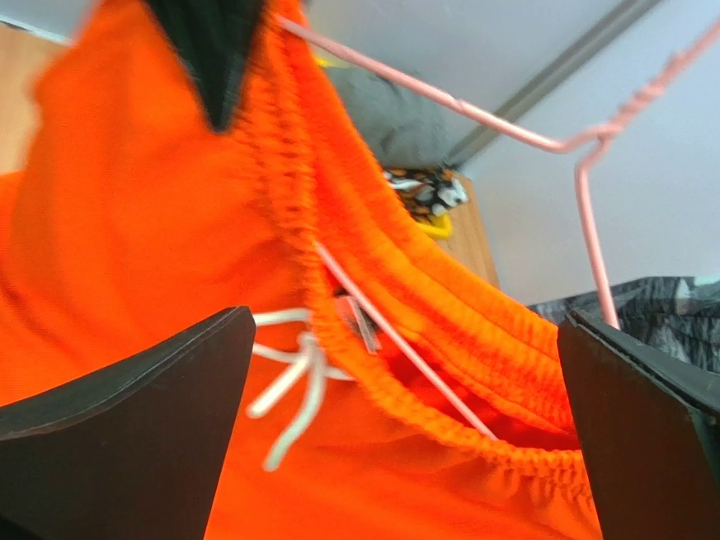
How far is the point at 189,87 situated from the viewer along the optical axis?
25.2 cm

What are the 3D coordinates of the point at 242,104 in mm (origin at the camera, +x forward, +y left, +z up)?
(235, 51, 72)

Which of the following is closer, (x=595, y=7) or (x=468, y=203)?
(x=595, y=7)

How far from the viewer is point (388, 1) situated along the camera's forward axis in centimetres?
65.8

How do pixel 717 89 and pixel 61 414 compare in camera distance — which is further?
pixel 717 89

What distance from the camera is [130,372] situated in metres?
0.104

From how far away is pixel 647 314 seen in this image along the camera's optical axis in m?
0.312

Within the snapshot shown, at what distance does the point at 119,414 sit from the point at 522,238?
791 mm

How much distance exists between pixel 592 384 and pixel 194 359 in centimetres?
9.0

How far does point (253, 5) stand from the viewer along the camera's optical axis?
20.8 centimetres

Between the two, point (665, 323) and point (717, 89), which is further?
point (717, 89)

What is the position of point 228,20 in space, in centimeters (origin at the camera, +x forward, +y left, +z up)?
(21.7, 5.2, 10.1)

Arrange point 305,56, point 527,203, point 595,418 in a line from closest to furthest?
point 595,418
point 305,56
point 527,203

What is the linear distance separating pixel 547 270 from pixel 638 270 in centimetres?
14.1

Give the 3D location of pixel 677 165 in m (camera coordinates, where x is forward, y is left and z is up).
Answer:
(0.630, -0.398, 0.131)

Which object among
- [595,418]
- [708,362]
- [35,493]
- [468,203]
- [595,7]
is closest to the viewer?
[35,493]

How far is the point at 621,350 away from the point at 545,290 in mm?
699

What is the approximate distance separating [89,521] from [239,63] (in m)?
0.189

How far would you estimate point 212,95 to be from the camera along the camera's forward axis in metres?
0.235

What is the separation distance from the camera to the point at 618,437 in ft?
0.348

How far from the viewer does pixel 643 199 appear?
0.661 m

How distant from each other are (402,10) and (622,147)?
0.347 m

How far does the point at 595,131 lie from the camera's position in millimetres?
725
